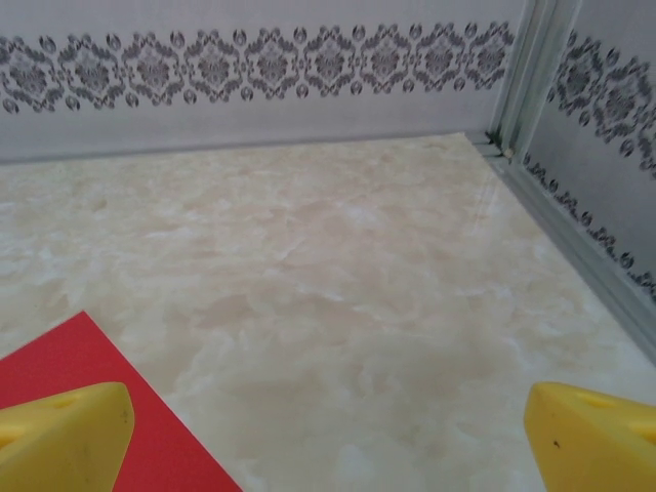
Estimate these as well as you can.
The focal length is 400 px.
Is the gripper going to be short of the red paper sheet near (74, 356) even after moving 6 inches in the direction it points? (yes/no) no
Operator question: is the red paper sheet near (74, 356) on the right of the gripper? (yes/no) no
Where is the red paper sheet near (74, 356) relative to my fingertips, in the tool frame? left 5.8 inches; down 3.2 inches; forward 4.4 inches
